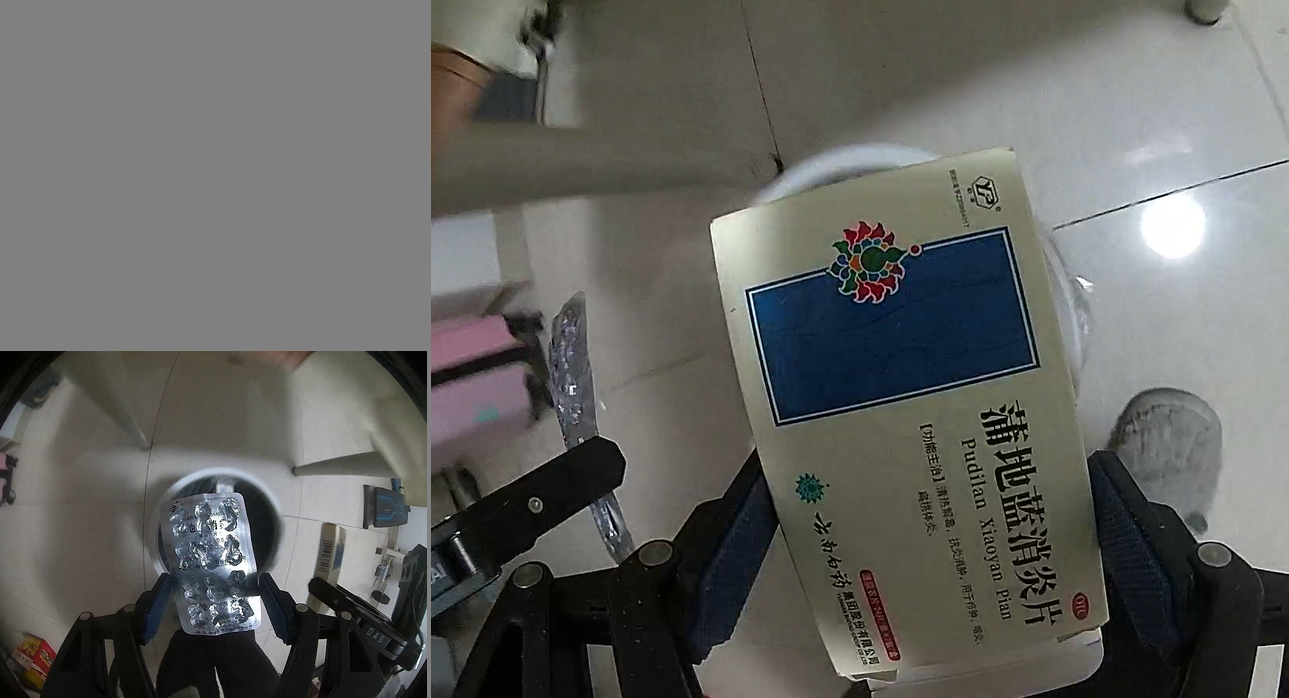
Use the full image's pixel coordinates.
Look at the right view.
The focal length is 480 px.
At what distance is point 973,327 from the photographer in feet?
0.31

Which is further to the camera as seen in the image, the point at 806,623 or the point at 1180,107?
the point at 806,623

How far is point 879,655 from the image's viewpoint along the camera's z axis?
10.4 centimetres

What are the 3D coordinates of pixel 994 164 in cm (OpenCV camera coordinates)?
(2.8, -3.9, 9.4)

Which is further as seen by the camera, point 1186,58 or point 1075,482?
point 1186,58

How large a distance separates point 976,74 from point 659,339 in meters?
0.64

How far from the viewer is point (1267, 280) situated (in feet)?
1.18

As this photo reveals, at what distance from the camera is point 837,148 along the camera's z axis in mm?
553

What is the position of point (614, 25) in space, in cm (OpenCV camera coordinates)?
(-51.7, -62.0, 71.4)

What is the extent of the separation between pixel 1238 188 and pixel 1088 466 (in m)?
0.45

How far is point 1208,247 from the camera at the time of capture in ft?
1.26

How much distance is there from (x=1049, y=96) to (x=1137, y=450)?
0.39 metres

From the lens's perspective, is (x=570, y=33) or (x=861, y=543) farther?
(x=570, y=33)

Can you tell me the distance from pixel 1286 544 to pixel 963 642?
0.59 metres

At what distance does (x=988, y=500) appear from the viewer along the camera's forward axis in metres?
0.10

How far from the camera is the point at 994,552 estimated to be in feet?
0.32

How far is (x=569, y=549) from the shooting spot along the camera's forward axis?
1174 mm
